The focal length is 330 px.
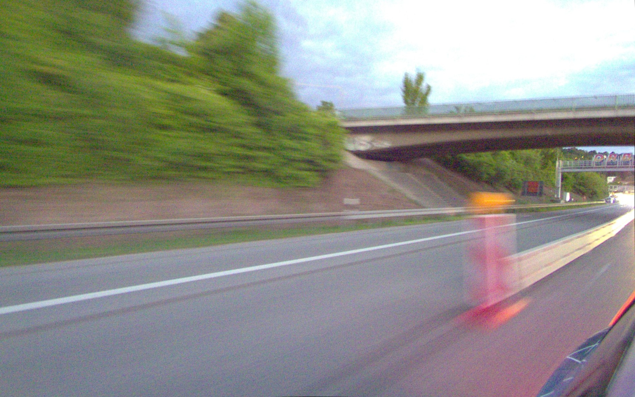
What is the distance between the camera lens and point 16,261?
6.95 m

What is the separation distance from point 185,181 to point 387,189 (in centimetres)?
1578

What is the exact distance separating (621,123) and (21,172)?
35.2 metres

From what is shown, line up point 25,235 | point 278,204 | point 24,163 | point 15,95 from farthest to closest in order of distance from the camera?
point 278,204
point 24,163
point 15,95
point 25,235

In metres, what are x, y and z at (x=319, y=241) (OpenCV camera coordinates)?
(0.21, 1.45, 10.68)

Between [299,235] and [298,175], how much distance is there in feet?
22.8

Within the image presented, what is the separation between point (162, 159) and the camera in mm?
13727

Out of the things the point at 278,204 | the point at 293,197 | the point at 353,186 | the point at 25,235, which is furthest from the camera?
the point at 353,186

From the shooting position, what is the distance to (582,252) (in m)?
8.31

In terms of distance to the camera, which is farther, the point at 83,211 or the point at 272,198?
the point at 272,198

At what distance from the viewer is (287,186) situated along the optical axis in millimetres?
18515

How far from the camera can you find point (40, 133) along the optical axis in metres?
12.0

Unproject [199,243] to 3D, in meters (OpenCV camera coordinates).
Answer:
(-3.26, 1.34, 9.39)

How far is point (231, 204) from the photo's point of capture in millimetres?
15199

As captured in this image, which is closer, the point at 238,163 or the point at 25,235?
the point at 25,235

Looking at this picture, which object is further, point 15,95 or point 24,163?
point 24,163

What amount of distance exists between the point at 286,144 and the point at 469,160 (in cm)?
3318

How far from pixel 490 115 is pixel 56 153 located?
2648 cm

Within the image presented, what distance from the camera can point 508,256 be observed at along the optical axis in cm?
820

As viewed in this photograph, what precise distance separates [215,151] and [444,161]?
3546 cm

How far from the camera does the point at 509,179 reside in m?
51.1

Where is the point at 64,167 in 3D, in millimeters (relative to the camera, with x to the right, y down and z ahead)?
(-9002, -948, 11909)

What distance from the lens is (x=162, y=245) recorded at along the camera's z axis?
921cm
